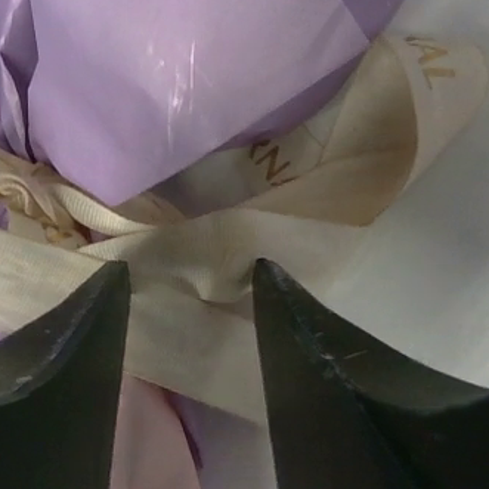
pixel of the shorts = not found
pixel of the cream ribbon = (203, 257)
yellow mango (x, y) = no yellow mango visible
